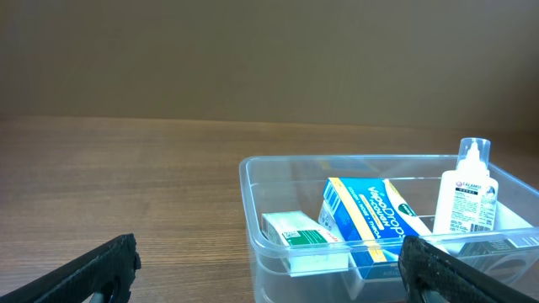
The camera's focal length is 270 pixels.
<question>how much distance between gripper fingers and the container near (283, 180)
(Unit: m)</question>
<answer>roughly 0.220 metres</answer>
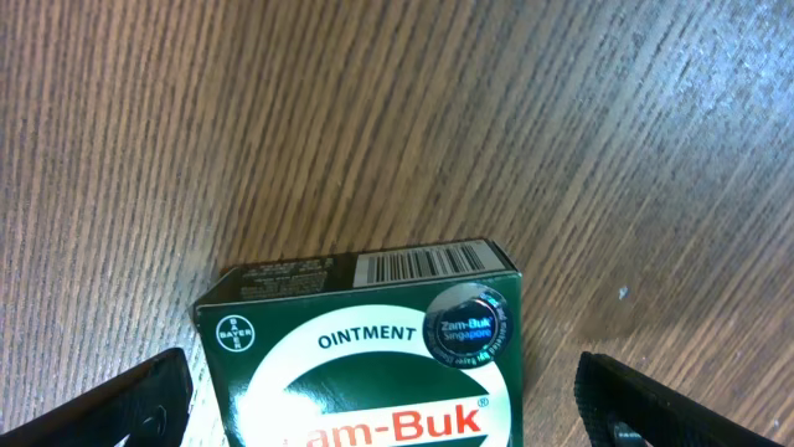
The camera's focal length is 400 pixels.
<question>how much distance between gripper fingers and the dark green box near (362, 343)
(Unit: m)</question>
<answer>roughly 0.019 metres</answer>
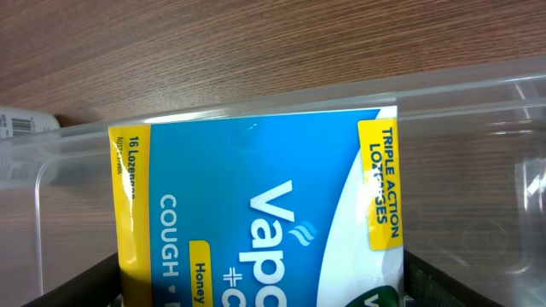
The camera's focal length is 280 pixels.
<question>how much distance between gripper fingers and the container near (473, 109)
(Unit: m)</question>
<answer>roughly 0.139 metres</answer>
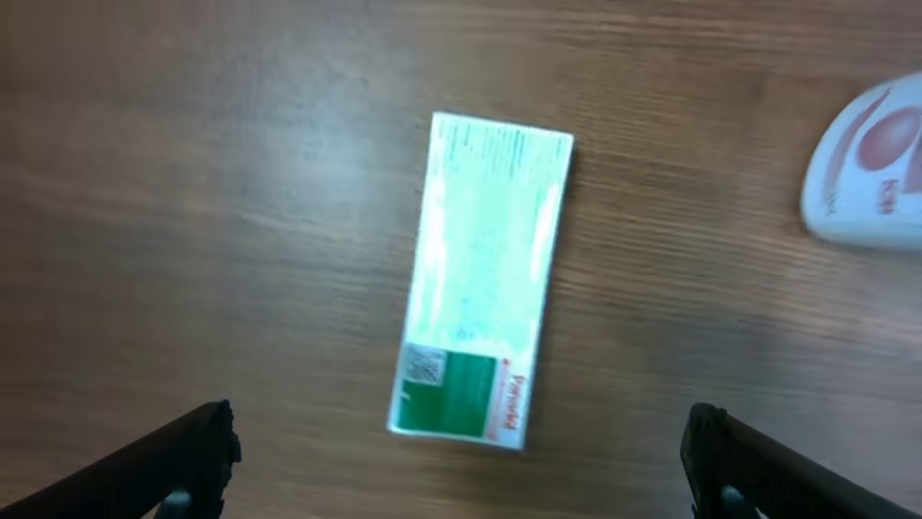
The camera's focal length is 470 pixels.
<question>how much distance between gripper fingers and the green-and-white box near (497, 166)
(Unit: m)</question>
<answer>roughly 0.106 metres</answer>
